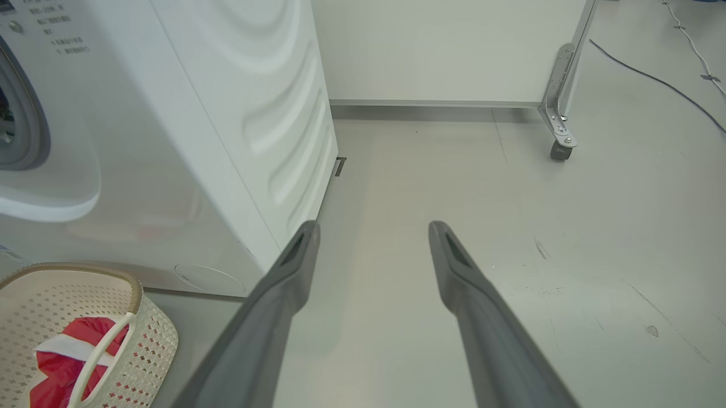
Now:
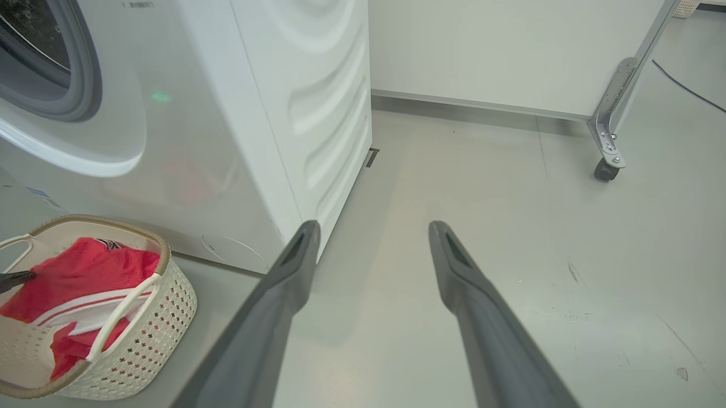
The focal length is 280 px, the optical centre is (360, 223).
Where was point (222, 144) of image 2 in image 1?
[178, 175]
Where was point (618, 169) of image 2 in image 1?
[571, 148]
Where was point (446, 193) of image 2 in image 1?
[415, 192]
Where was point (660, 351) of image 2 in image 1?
[631, 314]
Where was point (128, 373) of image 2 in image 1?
out of view
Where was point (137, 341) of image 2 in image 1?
[119, 384]
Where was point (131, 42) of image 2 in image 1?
[72, 86]
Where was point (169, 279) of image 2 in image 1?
[144, 316]
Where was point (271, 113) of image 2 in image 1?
[226, 137]
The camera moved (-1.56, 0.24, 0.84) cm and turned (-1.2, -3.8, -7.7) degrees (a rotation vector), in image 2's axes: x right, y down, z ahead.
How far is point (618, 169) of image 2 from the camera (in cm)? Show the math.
In image 1: (571, 148)
Lens distortion: too large to triangulate
Depth by eye ≈ 59.7 cm
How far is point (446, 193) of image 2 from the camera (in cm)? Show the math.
In image 1: (415, 192)
Lens distortion: small
Corrected for the turn = (415, 192) rotated by (1.2, 3.8, 7.7) degrees = (439, 195)
Disparity in x = 439 − 446 = -7 px, too small to triangulate
Depth by eye ≈ 64.3 cm
